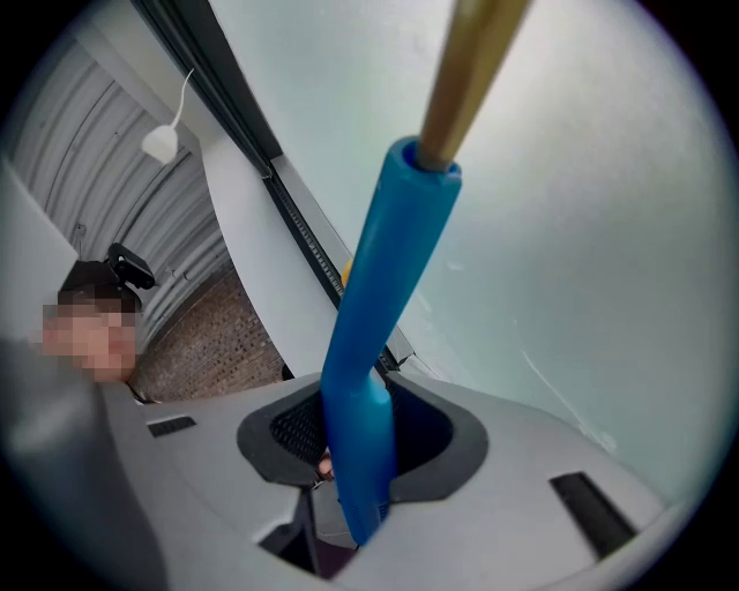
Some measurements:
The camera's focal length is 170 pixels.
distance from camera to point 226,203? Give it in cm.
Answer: It's roughly 52.0 cm from the lens.
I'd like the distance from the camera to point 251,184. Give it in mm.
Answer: Around 524 mm.
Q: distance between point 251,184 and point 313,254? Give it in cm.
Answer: Around 41.8 cm.
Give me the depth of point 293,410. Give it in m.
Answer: It's 0.065 m away.
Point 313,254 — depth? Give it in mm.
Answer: Roughly 475 mm.
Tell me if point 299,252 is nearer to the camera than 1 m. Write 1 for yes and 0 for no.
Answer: 1
